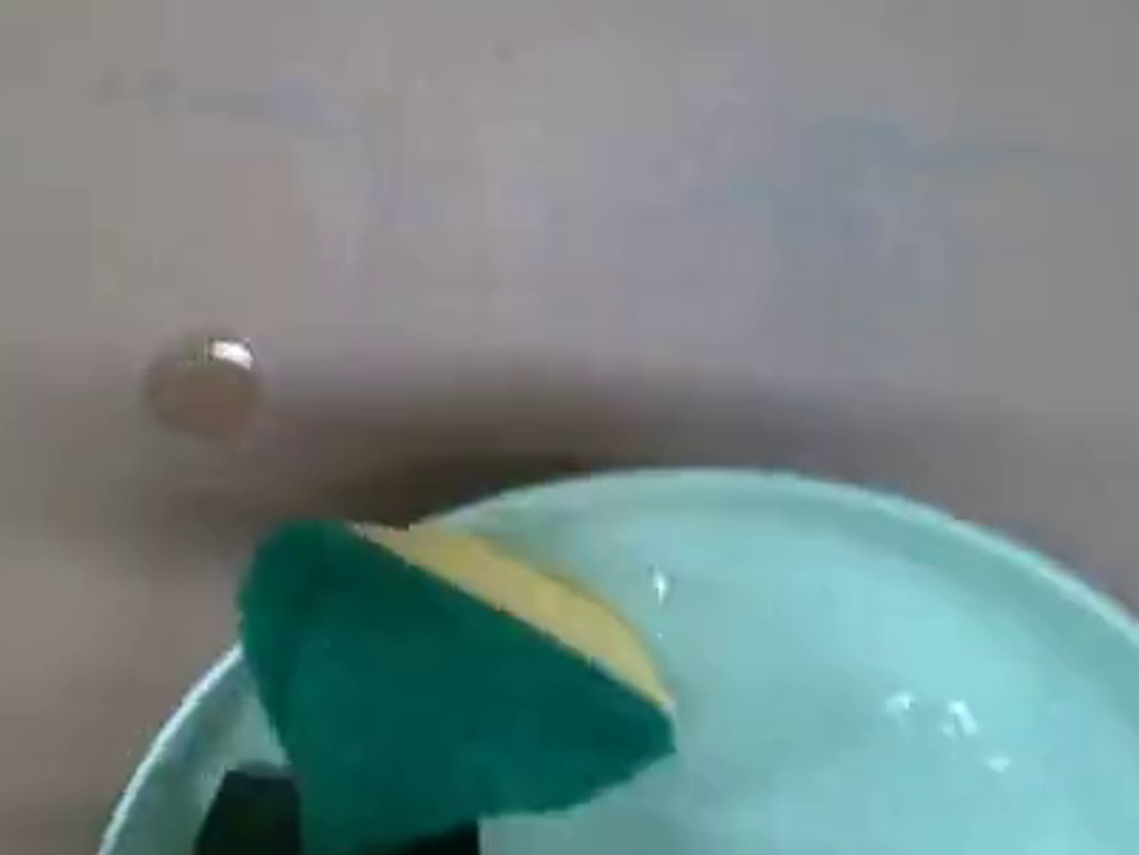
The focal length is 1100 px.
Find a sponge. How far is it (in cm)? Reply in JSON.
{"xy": [444, 685], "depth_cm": 12.9}
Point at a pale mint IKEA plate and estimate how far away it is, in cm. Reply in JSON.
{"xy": [955, 802], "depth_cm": 16.6}
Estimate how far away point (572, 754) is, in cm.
13.1
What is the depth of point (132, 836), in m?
0.165
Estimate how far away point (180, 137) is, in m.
0.168
